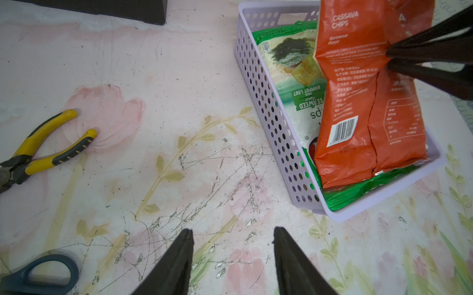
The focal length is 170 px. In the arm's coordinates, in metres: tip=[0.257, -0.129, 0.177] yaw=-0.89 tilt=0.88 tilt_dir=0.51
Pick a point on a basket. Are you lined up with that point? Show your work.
Basket: at (260, 14)
Where the gripper would land if it went straight down: (212, 224)
Error right in the image ≈ 0.066 m
Error up in the image ≈ 0.333 m
Image right, in the arm's axes = (cos(yaw), sin(yaw)) = (cos(-0.89), sin(-0.89)) = (0.629, -0.777)
Image up, in the arm's axes = (-sin(yaw), cos(yaw)) = (0.777, 0.629)
Move = error right × image right + error up × image up = 0.066 × (0.629, -0.777) + 0.333 × (0.777, 0.629) = (0.300, 0.158) m
Target = tip + move = (0.257, -0.129) + (0.300, 0.158) = (0.557, 0.029) m
Length of the move = √(0.300² + 0.158²) = 0.339 m
Lined up (within 0.02 m)? 0.339 ≥ 0.02, so no
